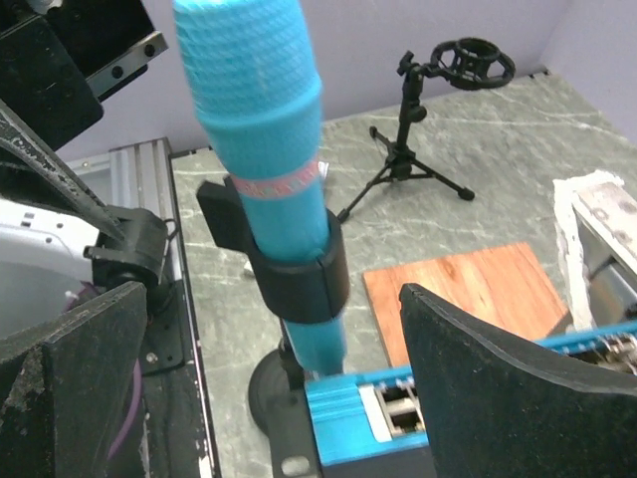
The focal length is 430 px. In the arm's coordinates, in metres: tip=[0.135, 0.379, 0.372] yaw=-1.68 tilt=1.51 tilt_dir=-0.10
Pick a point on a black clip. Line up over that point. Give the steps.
Black clip: pixel (302, 279)
Spot straight below the gripper: (304, 466)
Gap right in the picture ~ 0.010 m
Gap up in the picture ~ 0.022 m
Picture right, in the arm's axes = (cos(yaw), sin(yaw)) = (cos(-1.68), sin(-1.68)) = (-0.109, -0.994)
Picture up, in the arm's axes = (-sin(yaw), cos(yaw)) = (0.994, -0.109)
Move = gap right * picture right + gap up * picture up = 0.010 * (-0.109, -0.994) + 0.022 * (0.994, -0.109) = (0.021, -0.012) m
Target = tip + move = (0.135, 0.379) + (0.021, -0.012) = (0.156, 0.367) m
Distance to move = sqrt(0.021**2 + (-0.012)**2) = 0.024 m
Lined up before the move (within 0.02 m)? 0.024 >= 0.02, so no
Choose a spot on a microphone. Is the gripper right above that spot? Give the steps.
Microphone: pixel (261, 110)
Spot straight below the gripper: (304, 466)
Gap right in the picture ~ 0.000 m
Gap up in the picture ~ 0.037 m
Picture right, in the arm's axes = (cos(yaw), sin(yaw)) = (cos(-1.68), sin(-1.68)) = (-0.109, -0.994)
Picture up, in the arm's axes = (-sin(yaw), cos(yaw)) = (0.994, -0.109)
Move = gap right * picture right + gap up * picture up = 0.000 * (-0.109, -0.994) + 0.037 * (0.994, -0.109) = (0.037, -0.004) m
Target = tip + move = (0.135, 0.379) + (0.037, -0.004) = (0.172, 0.375) m
Distance to move = sqrt(0.037**2 + (-0.004)**2) = 0.037 m
Lined up (within 0.02 m)? 0.037 >= 0.02, so no
